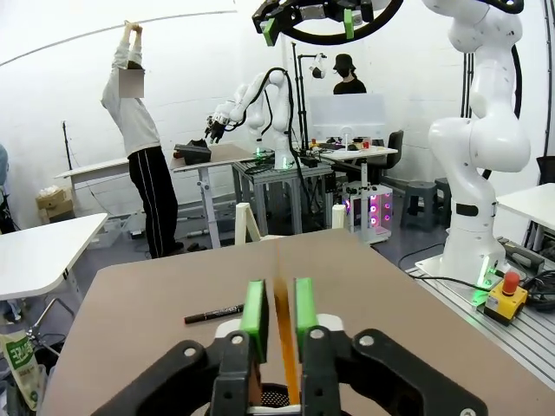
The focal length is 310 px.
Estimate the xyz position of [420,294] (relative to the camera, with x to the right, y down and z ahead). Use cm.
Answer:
(23.3, 13.1, 47.6)

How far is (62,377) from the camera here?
321 millimetres

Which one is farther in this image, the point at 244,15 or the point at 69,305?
the point at 244,15

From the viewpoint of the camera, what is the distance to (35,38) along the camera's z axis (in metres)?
2.798

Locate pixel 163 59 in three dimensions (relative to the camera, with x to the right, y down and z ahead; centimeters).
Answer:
(-149.5, -200.6, 351.4)

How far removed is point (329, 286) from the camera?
20.89 inches

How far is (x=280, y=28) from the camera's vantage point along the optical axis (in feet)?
1.191

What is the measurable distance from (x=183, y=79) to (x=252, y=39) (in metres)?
1.086

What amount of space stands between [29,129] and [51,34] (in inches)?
52.36

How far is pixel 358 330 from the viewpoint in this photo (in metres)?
0.412

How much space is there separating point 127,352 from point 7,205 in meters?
3.546

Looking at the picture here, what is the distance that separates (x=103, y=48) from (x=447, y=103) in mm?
4212

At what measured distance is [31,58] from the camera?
286.4 cm

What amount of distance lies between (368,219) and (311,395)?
116.88 inches

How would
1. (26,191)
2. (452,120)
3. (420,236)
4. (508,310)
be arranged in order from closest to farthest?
1. (508,310)
2. (452,120)
3. (420,236)
4. (26,191)

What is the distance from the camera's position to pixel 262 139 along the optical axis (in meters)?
3.349

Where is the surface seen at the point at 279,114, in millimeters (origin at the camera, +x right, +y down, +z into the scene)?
(0, -763, 2309)

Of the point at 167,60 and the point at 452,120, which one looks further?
the point at 167,60

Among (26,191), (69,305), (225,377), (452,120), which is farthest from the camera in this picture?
(26,191)

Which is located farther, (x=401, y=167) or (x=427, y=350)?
(x=401, y=167)

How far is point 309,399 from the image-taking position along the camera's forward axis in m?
0.077

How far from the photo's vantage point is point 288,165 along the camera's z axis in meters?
2.408

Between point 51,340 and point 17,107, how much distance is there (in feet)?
10.760
